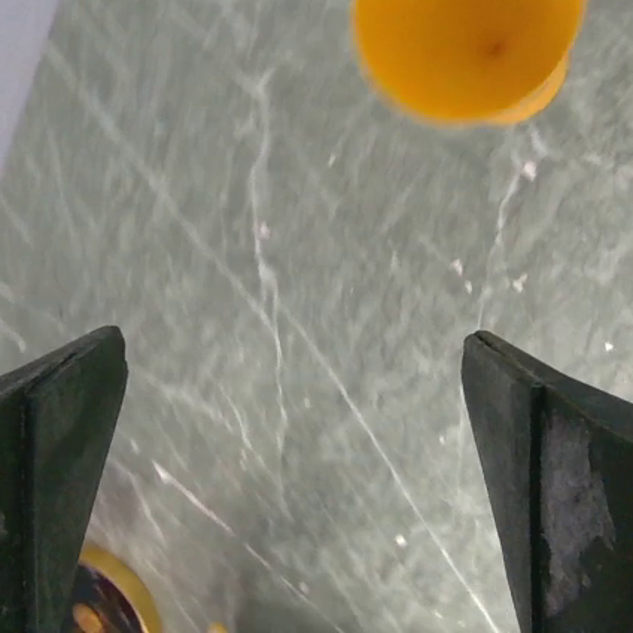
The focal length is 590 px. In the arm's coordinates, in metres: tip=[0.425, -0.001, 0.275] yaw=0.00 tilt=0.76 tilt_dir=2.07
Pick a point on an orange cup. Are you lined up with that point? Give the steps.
Orange cup: pixel (469, 6)
Spot straight below the gripper: (478, 212)
Gap right in the image: about 0.018 m
Gap up in the image: about 0.095 m
Image right, in the arm's axes = (cos(yaw), sin(yaw)) = (cos(0.00), sin(0.00)) = (1.000, 0.000)
Image up, in the arm's axes = (-sin(yaw), cos(yaw)) = (0.000, 1.000)
Move = gap right * image right + gap up * image up = 0.018 * (1.000, 0.000) + 0.095 * (0.000, 1.000) = (0.018, 0.095) m
New position = tip + move = (0.425, -0.001) + (0.018, 0.095) = (0.443, 0.094) m
Distance to move = sqrt(0.018^2 + 0.095^2) = 0.097 m
Lined up (within 0.02 m)? 0.097 >= 0.02, so no
